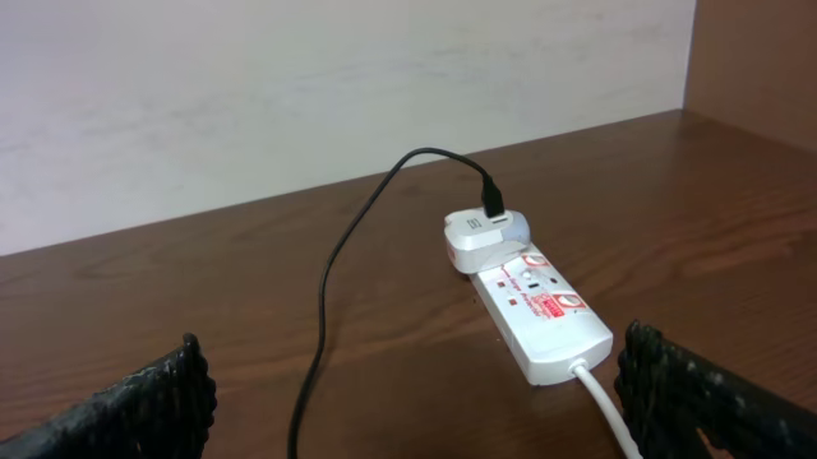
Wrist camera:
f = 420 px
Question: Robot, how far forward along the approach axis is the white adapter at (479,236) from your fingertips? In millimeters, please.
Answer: 251 mm

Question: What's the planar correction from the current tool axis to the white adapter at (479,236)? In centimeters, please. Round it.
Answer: 6 cm to the right, 8 cm down

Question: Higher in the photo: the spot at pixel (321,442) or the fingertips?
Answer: the fingertips

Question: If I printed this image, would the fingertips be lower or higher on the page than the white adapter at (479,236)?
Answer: lower

